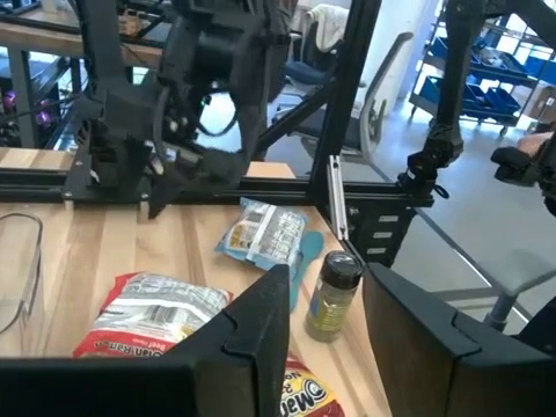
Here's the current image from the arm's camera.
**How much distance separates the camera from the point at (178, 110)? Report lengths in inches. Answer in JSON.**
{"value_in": 13.8}

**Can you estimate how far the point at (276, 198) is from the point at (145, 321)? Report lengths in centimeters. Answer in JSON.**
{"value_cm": 36.9}

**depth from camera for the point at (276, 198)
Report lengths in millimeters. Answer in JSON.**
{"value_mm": 696}

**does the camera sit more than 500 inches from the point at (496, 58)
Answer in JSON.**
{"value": false}

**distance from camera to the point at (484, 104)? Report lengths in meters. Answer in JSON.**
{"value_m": 4.671}

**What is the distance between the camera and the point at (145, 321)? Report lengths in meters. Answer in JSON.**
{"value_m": 0.375}

